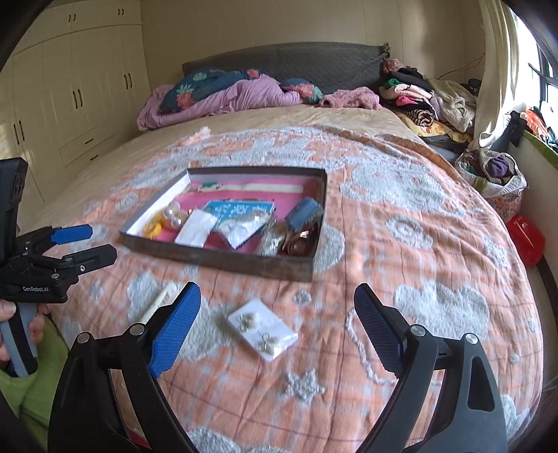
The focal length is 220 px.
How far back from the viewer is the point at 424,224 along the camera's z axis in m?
0.28

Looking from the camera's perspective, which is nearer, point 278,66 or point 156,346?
point 156,346

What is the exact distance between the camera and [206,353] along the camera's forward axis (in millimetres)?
182

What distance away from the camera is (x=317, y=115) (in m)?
1.02

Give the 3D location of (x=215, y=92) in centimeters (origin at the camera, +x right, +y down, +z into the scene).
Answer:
(-45.7, -101.2, 131.3)

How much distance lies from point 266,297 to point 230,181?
285 millimetres

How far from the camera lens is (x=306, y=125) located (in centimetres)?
77.4

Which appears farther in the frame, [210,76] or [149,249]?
[210,76]

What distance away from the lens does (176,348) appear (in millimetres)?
76

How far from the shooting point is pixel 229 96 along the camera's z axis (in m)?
1.32

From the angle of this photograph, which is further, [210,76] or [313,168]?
[210,76]

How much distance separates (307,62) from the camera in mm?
1525

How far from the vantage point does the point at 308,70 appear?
61.51 inches

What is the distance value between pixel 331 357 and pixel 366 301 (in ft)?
0.34

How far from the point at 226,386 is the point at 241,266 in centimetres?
13.5

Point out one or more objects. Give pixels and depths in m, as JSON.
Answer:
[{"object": "white earring card", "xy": [263, 328], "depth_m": 0.190}, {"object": "shallow grey box", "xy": [223, 260], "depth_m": 0.243}, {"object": "pink quilt", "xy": [227, 94], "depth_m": 1.316}]

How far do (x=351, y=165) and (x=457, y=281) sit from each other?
0.35 m

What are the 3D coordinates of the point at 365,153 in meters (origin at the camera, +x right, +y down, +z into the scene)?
(0.248, -0.212, 0.539)
